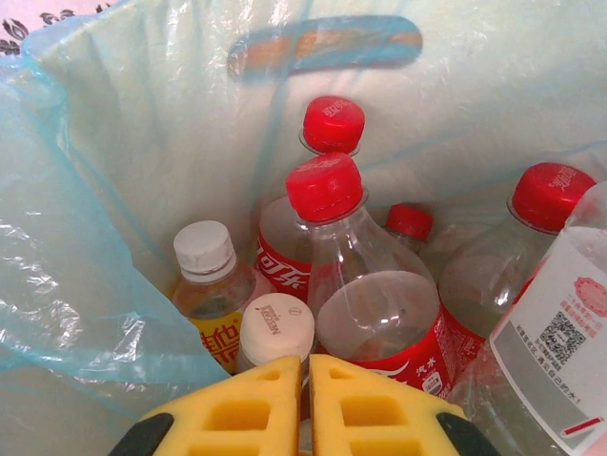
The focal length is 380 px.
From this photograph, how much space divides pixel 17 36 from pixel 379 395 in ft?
1.008

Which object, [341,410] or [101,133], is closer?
[341,410]

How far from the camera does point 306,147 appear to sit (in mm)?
194

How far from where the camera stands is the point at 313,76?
186mm

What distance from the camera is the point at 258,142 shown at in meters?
0.196

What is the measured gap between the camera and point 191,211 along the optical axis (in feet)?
0.608

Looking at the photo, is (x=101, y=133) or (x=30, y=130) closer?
(x=30, y=130)

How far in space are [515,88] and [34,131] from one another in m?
0.183

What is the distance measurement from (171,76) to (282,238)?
105 mm

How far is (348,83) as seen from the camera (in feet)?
0.625

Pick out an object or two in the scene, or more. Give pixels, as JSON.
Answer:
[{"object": "red-capped bottle", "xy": [379, 314]}]

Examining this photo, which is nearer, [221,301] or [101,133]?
[101,133]

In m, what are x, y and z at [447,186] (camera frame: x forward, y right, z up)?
(0.214, 0.082, 0.024)

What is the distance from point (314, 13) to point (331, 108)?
0.043 meters

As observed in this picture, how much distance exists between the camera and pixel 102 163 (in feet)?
0.459

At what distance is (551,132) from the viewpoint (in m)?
0.160

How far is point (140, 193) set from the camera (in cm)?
15.8

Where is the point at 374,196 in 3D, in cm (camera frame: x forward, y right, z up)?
(23.6, 4.5, 1.9)
